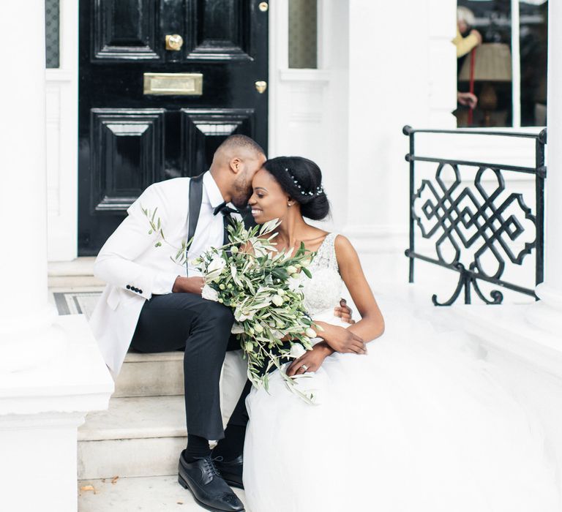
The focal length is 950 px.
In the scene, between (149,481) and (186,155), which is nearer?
(149,481)

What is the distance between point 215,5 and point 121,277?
253 cm

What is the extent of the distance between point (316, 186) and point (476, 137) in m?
2.32

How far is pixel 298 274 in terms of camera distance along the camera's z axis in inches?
145

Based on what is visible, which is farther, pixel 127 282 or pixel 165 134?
pixel 165 134

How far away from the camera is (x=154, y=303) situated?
12.7 feet

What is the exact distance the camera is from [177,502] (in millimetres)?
3512

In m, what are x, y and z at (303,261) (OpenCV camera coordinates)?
(0.08, 0.02, 3.54)

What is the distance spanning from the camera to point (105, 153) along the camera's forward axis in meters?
5.71

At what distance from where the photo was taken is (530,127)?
20.5 ft

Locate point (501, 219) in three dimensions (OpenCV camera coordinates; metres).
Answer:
(1.07, -0.18, 4.59)

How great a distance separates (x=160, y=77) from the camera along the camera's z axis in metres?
5.74

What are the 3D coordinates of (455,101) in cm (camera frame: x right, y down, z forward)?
(107, -95, 584)

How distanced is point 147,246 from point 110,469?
910mm

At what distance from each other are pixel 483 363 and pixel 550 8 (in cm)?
141

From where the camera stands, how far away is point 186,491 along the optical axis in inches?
142

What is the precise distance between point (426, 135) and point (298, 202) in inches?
77.7

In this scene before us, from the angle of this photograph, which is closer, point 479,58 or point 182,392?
point 182,392

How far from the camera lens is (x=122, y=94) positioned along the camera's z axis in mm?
5719

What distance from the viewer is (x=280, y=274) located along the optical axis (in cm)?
352

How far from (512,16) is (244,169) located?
2917mm
